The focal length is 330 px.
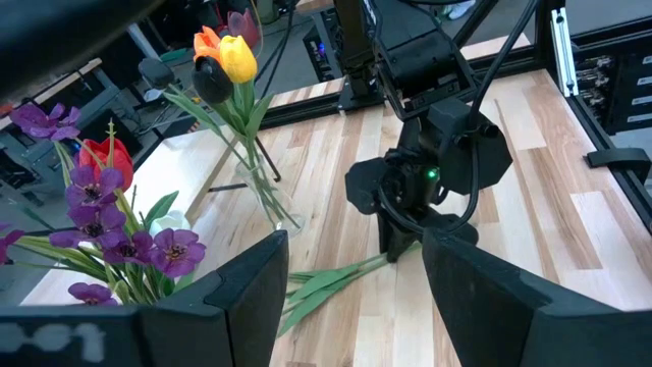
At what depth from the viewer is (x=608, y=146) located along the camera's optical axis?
1.484ft

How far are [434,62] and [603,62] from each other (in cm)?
51.4

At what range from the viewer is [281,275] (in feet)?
0.311

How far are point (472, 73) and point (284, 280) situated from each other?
301 mm

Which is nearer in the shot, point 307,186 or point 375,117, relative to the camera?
point 307,186

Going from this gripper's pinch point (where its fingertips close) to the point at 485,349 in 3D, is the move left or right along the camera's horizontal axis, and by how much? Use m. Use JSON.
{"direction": "right", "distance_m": 0.025}

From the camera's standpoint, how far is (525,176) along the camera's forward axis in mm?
466

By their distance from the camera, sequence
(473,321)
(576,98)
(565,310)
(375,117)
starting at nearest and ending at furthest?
(565,310)
(473,321)
(576,98)
(375,117)

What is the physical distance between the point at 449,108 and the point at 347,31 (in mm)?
407

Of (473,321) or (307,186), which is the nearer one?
(473,321)

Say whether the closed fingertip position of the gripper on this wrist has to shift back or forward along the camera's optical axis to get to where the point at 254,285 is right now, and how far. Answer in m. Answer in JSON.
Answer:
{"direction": "back", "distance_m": 0.039}

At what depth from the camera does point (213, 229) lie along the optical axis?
2.073ft

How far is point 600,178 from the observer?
42.1 centimetres

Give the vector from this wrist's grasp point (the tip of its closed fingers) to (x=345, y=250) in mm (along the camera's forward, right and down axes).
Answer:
(376, 16, 74)

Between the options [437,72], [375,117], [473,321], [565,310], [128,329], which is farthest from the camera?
[375,117]

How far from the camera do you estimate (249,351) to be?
0.226ft

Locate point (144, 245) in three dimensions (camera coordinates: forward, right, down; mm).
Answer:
(219, -123, 39)

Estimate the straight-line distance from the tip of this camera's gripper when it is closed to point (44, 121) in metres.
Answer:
0.245

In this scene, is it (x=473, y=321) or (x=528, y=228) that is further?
(x=528, y=228)

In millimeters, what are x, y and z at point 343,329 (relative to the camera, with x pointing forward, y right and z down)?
(398, 19, 173)

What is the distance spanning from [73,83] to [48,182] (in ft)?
3.100

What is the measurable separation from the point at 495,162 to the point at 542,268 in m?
0.168

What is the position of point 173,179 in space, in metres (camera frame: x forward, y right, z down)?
(0.510, -0.240, -0.010)

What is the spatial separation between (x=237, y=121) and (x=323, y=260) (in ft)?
0.764

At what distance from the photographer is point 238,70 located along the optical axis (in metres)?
0.326

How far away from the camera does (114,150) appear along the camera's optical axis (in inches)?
9.60

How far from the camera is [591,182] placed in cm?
42.3
